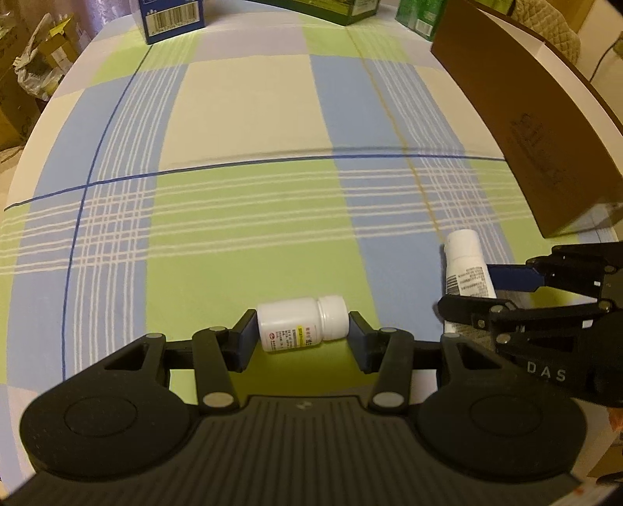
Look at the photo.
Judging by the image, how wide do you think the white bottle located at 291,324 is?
About 0.025 m
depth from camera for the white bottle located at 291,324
About 0.140 m
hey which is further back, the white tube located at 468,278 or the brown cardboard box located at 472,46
The brown cardboard box
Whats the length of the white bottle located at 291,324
About 0.046 m
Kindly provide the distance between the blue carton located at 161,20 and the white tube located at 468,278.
About 0.466 m
